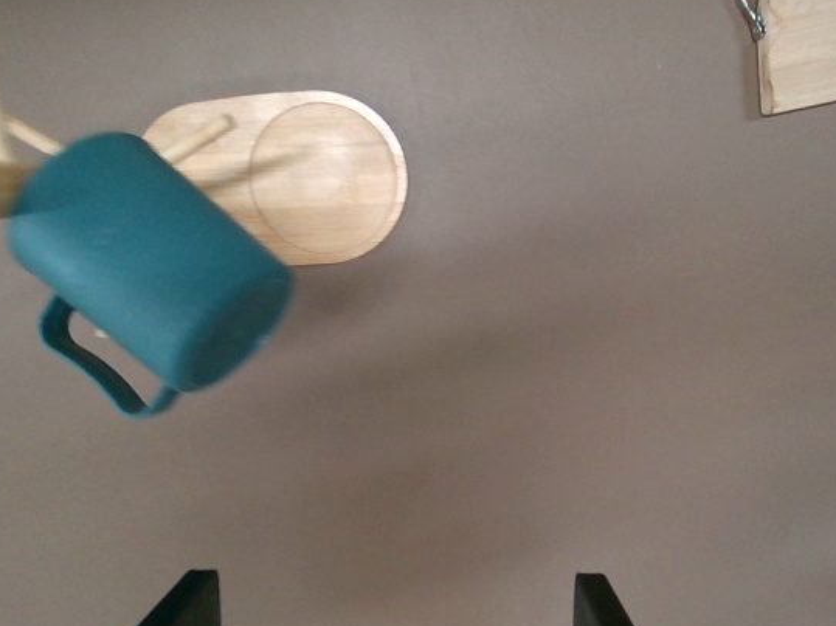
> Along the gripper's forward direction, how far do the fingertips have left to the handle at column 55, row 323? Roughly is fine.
~16 cm
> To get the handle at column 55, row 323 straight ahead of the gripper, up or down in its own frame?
up
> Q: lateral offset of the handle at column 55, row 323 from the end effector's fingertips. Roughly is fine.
19 cm to the left
